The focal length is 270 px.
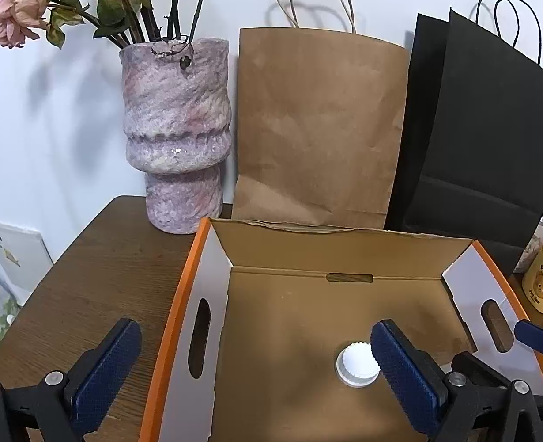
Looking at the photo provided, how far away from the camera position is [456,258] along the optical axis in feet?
0.942

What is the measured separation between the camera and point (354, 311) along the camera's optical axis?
26.0 centimetres

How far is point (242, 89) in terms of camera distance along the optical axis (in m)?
0.301

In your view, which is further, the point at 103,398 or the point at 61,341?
the point at 61,341

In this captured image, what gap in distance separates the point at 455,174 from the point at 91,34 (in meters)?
0.547

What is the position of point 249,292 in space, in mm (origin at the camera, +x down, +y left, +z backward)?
(72, 22, -268)

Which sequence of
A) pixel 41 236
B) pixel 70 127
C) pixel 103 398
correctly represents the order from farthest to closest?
pixel 41 236 > pixel 70 127 > pixel 103 398

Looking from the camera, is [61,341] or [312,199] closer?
[61,341]

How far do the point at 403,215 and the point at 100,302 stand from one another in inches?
13.86

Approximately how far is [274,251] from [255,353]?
10.7cm

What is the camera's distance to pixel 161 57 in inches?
8.13

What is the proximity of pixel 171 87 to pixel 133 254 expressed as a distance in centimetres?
20.0

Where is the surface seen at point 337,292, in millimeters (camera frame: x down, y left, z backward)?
(76, -72, -279)

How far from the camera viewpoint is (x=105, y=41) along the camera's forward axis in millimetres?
292

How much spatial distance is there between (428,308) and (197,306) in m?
0.252

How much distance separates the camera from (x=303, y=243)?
0.274 m

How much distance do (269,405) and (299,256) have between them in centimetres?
15.4

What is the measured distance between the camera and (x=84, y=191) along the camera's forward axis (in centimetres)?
44.3

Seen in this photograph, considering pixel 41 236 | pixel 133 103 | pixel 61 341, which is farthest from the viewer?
pixel 41 236

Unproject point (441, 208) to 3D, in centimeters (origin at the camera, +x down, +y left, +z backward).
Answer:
(-1.8, -20.3, -27.8)

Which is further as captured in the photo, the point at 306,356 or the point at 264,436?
the point at 306,356

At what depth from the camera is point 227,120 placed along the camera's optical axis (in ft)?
0.964

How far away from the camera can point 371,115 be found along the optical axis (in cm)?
28.0
